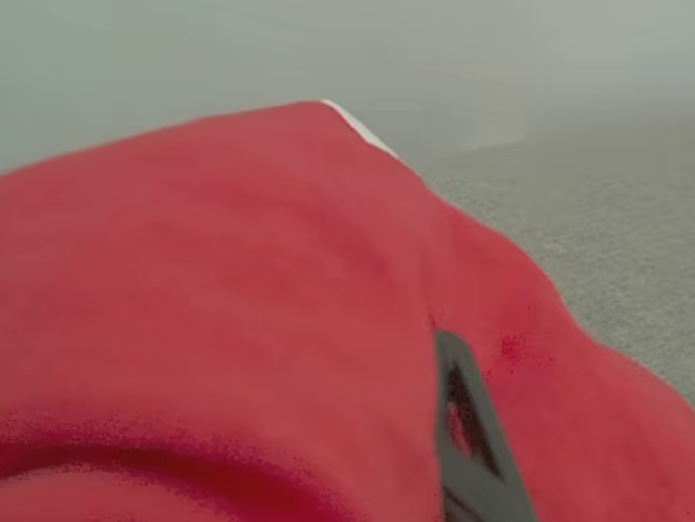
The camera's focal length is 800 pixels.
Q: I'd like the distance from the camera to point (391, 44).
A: approximately 530mm
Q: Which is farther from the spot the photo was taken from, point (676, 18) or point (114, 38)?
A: point (676, 18)
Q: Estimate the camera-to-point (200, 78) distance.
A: approximately 483mm
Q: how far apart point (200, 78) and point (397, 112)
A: approximately 148mm
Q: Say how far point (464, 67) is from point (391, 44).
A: approximately 67mm
